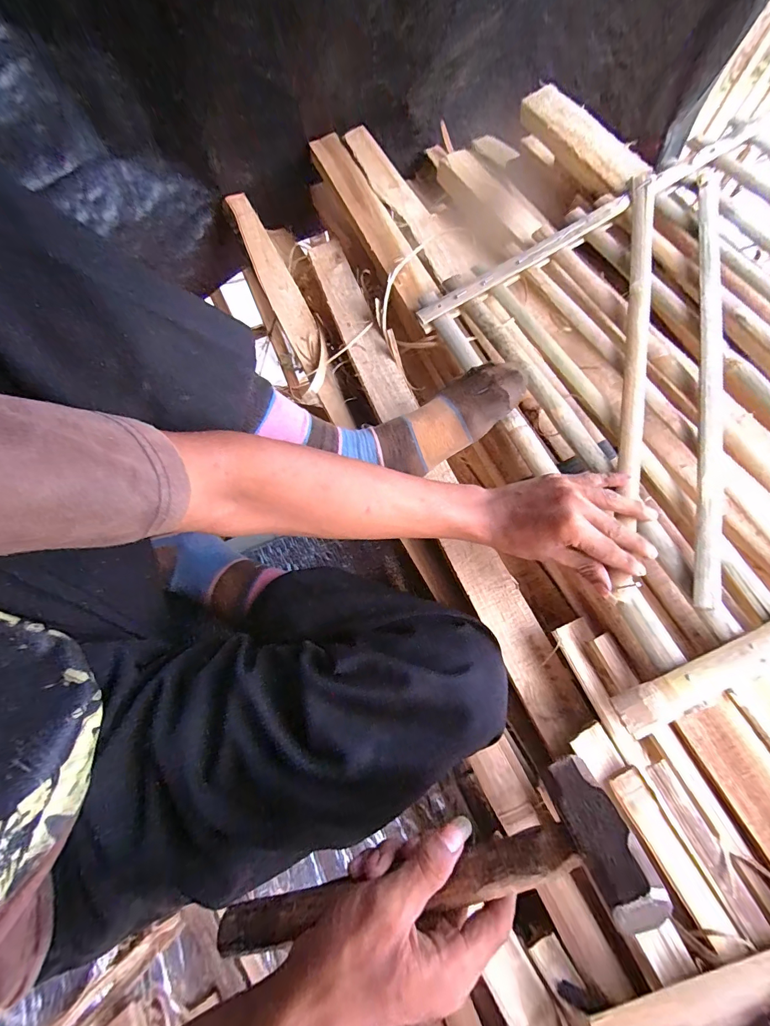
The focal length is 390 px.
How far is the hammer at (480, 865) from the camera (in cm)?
23.3
